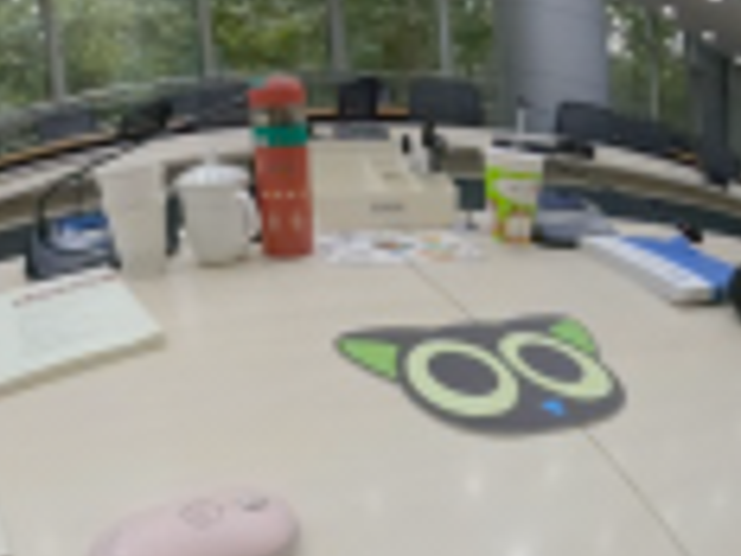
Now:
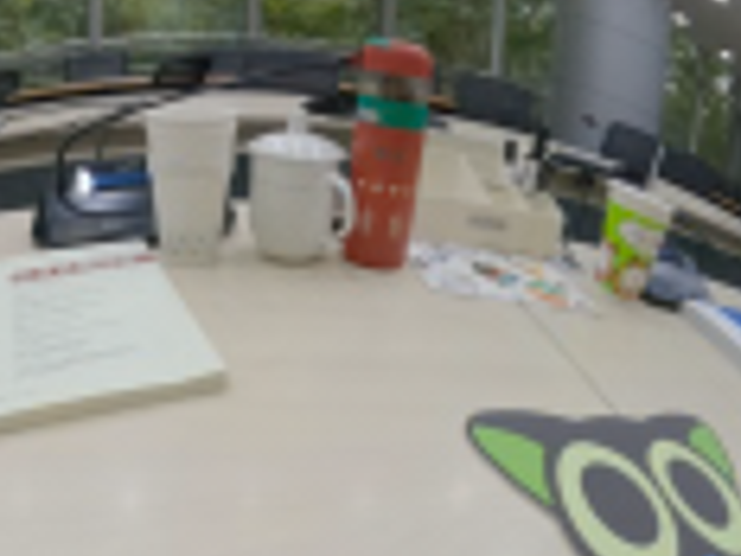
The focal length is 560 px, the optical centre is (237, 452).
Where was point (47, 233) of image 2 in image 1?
[36, 270]
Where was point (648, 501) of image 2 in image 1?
[490, 370]
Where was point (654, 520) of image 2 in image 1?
[495, 380]
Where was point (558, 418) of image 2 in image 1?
[416, 328]
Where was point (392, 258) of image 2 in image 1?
[302, 248]
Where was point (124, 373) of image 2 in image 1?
[95, 344]
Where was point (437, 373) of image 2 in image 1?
[321, 316]
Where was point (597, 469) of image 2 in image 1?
[444, 355]
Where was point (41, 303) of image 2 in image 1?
[37, 314]
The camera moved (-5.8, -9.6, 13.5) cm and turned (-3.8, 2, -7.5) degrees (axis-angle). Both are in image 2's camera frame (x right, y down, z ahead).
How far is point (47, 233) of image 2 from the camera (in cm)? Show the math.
Same point in image 1: (36, 270)
Lens distortion: too large to triangulate
Depth ≈ 50.8 cm
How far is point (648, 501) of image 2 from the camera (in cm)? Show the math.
Same point in image 1: (490, 370)
Lens distortion: too large to triangulate
Depth ≈ 27.3 cm
